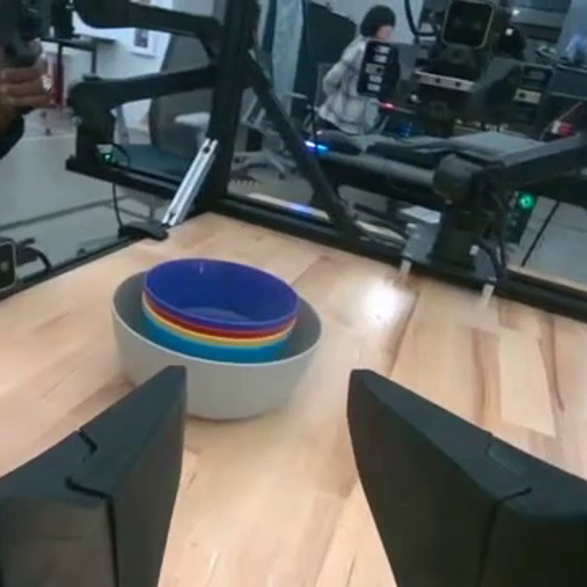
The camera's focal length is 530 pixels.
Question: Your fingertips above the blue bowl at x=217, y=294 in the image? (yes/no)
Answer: No

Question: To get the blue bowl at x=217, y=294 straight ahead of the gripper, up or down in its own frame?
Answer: down

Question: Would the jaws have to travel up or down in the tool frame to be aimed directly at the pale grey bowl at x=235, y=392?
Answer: down

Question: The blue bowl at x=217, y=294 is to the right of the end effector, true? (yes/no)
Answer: No

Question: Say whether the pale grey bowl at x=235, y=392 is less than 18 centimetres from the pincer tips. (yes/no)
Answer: No

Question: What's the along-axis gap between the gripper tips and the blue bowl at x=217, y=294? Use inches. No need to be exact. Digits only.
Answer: 12

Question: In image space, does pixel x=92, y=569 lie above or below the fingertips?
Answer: Below

